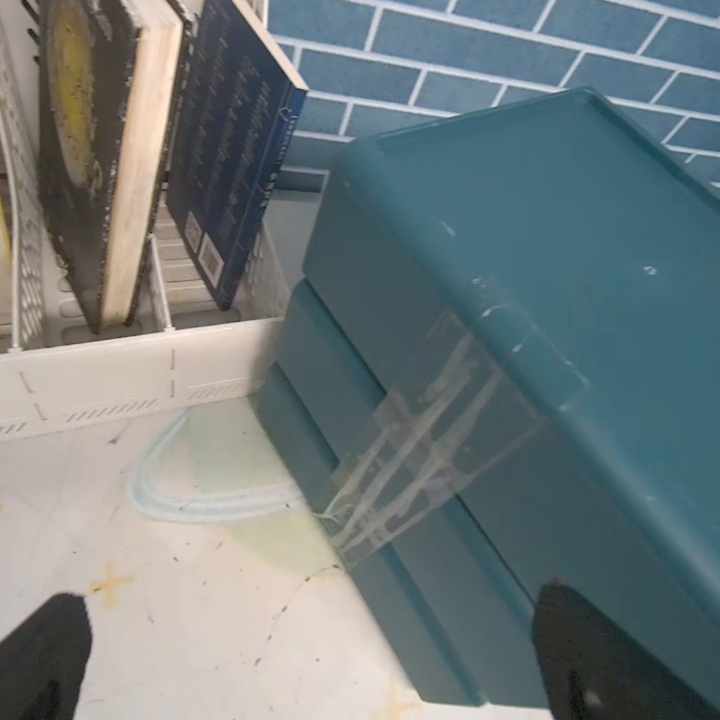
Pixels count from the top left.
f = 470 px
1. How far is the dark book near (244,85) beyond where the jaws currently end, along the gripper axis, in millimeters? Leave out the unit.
277
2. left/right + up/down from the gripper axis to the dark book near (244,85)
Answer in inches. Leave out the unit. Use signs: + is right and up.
[-1.8, 3.1]
